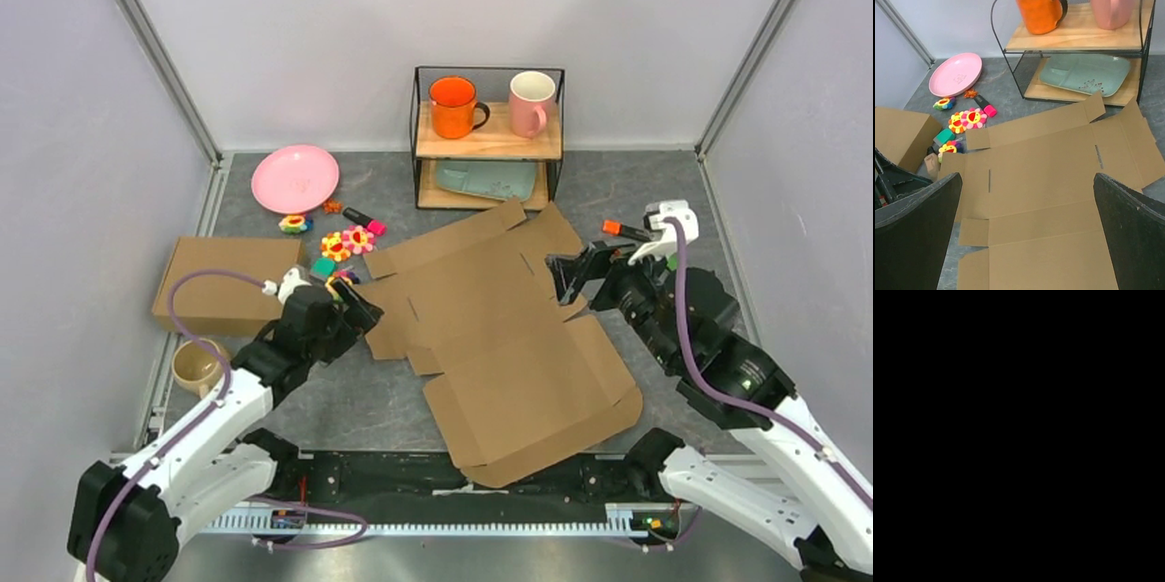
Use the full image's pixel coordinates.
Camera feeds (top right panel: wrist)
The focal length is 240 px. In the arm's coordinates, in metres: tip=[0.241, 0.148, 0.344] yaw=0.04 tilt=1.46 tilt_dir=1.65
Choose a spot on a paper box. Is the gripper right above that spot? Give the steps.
Paper box: at (1043, 151)
Spot straight below the gripper: (1086, 257)
Gap right in the picture: about -0.068 m
Gap up in the picture: about 0.228 m
Picture right, in the arm's axes = (cos(yaw), sin(yaw)) = (cos(0.04), sin(0.04)) = (0.999, 0.040)
Picture up, in the arm's axes = (-sin(yaw), cos(yaw)) = (-0.040, 0.999)
Move = gap right * picture right + gap up * picture up = -0.068 * (0.999, 0.040) + 0.228 * (-0.040, 0.999) = (-0.077, 0.225) m
Target = tip + move = (0.241, 0.148) + (-0.077, 0.225) = (0.164, 0.373) m
Length of the move = sqrt((-0.077)^2 + 0.225^2) = 0.238 m
Lined up (within 0.02 m)? 0.238 >= 0.02, so no
